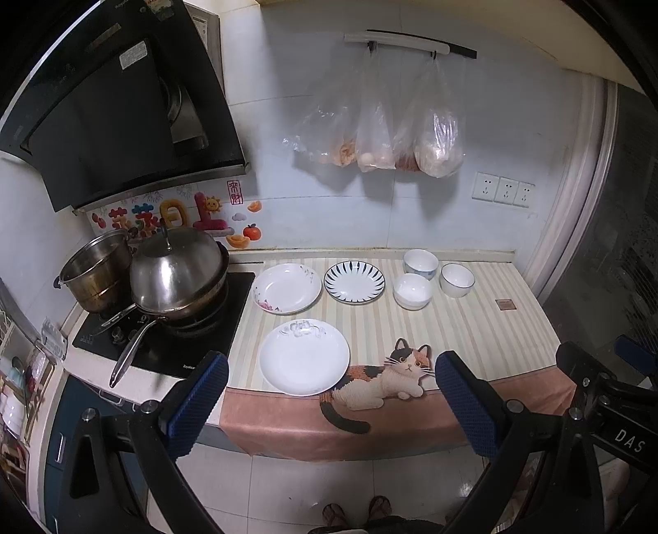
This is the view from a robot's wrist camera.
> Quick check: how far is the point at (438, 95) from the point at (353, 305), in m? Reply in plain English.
Straight-line distance, the point at (438, 95) to the point at (353, 305): 0.621 metres.
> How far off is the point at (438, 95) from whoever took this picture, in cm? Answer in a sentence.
The camera is separated from the point at (438, 95) by 45.2 centimetres.
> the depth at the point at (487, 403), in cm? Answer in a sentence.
The camera sees the point at (487, 403) at a depth of 7.0 centimetres.
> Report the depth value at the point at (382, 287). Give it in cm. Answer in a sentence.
The point at (382, 287) appears at a camera distance of 74.3 centimetres.
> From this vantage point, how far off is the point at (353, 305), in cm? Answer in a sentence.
The point at (353, 305) is at a depth of 71.2 centimetres.
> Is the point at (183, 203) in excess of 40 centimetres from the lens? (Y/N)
Y
